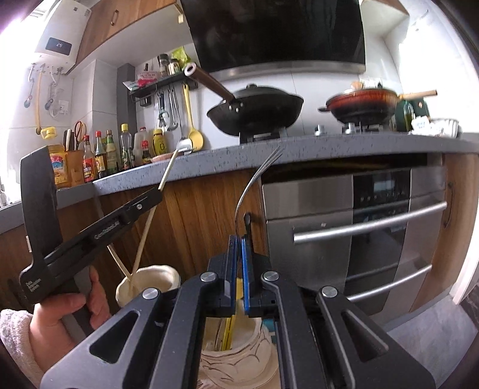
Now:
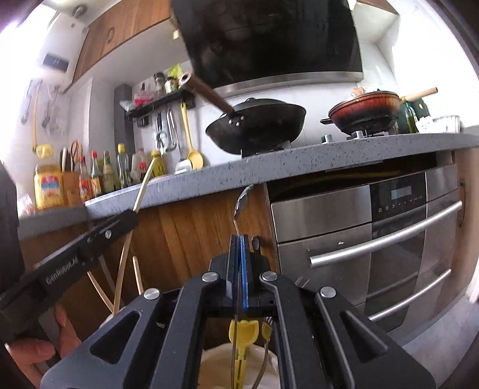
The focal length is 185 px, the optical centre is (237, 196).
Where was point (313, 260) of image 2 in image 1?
[296, 237]
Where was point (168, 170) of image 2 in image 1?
[169, 148]
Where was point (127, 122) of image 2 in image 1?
[130, 101]
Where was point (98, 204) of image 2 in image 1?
[105, 181]
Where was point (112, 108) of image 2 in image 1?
[115, 87]
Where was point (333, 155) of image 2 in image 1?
[319, 147]
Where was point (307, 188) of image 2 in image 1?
[296, 174]
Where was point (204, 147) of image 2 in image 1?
[204, 127]
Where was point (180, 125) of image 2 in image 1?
[182, 105]
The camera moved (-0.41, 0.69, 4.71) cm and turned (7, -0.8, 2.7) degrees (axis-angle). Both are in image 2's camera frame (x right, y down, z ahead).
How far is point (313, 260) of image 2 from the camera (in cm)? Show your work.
Same point in image 1: (296, 237)
Lens distortion: too large to triangulate
Depth by eye ≈ 27.6 cm
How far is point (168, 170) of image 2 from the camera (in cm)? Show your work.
Same point in image 1: (169, 148)
Lens distortion: too large to triangulate
Depth by eye ≈ 92.2 cm
